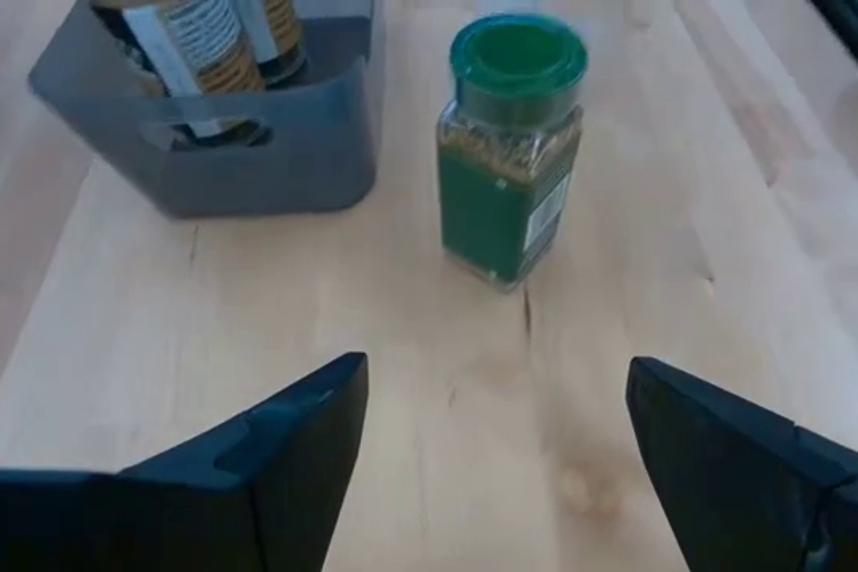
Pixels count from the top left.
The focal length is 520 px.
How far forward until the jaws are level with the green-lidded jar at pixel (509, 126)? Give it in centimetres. Ignoring sideways offset, the green-lidded jar at pixel (509, 126) is ahead of the fingertips along the approach axis by 7.3 cm.
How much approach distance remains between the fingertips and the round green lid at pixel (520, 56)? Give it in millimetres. The axial distance from the jaws to the round green lid at pixel (520, 56) is 83 mm.
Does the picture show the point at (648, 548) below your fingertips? Yes.
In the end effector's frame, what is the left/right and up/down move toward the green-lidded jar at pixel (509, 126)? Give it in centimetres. The sideways and vertical offset from the gripper's axis to the green-lidded jar at pixel (509, 126) is 1.0 cm to the right and 4.9 cm up.
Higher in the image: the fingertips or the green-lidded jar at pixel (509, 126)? In the image, the green-lidded jar at pixel (509, 126) appears higher than the fingertips.
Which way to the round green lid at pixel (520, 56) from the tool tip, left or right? From the hand's current position, the round green lid at pixel (520, 56) is to the right.
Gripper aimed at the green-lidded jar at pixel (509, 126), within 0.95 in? No
